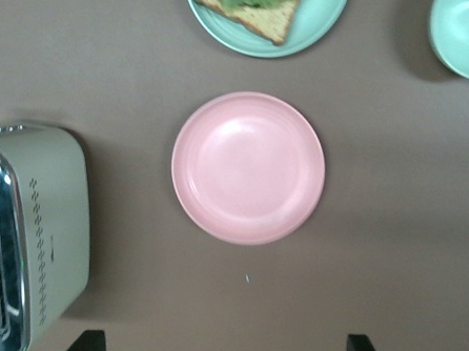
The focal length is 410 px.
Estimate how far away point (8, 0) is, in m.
0.505
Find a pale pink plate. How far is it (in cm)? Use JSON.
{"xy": [249, 167], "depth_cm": 54.5}
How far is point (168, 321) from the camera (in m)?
0.611
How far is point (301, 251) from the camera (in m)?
0.577
